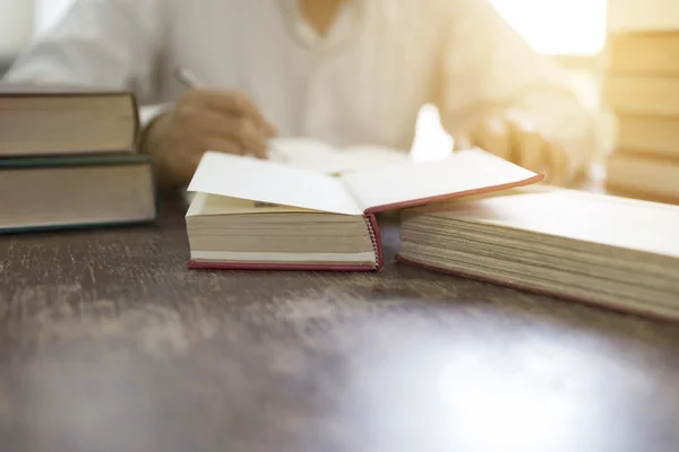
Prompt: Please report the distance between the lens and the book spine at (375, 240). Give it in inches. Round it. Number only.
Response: 24

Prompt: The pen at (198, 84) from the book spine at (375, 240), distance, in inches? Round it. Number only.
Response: 18

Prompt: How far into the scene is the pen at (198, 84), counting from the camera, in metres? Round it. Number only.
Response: 1.03

